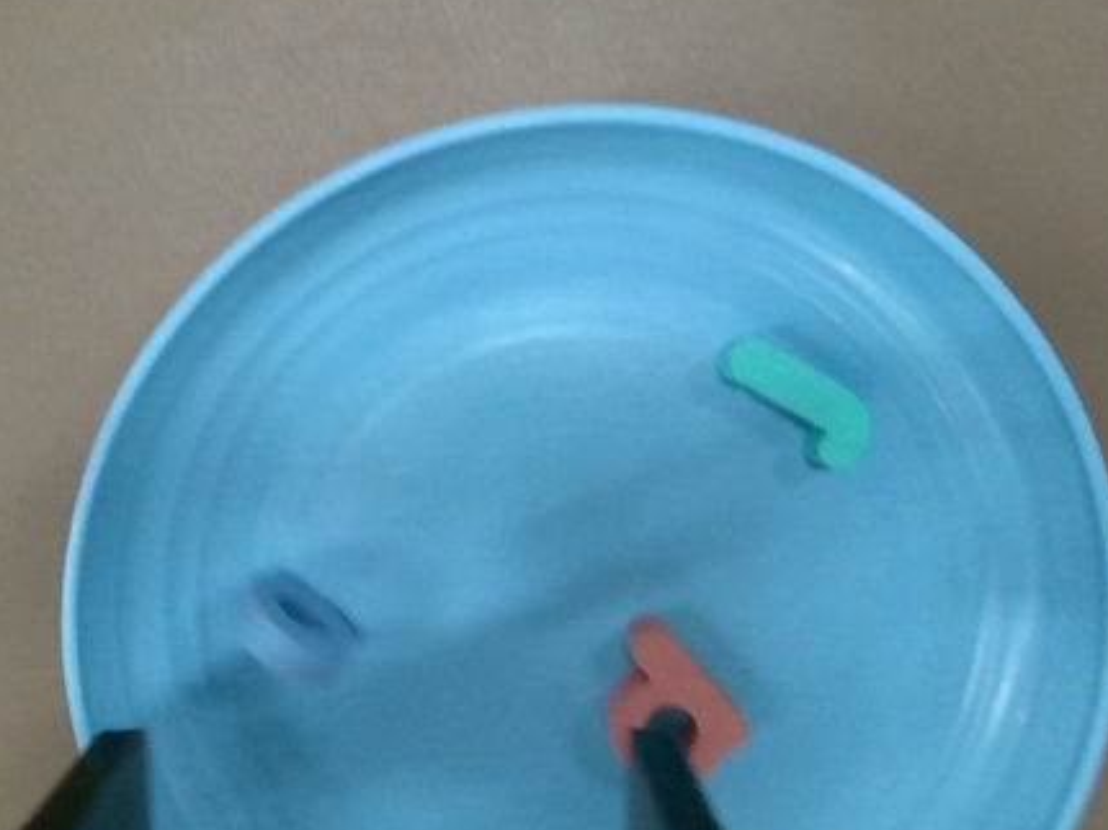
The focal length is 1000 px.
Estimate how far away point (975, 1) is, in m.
0.20
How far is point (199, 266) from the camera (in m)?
0.20
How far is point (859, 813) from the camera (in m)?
0.20
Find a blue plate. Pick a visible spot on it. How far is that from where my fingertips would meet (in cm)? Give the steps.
Where the fingertips would meet: pixel (388, 765), depth ≈ 16.4 cm
Blue plate: pixel (434, 403), depth ≈ 20.1 cm
Forward = object depth - fingertip depth = 20.1 - 16.4 = 3.7 cm
Right of the fingertips ≈ 0.7 cm
Down from the fingertips ≈ -5.9 cm
Straight-line distance = √(forward² + right² + down²) = √(3.7² + 0.7² + (-5.9)²) = 7.0 cm
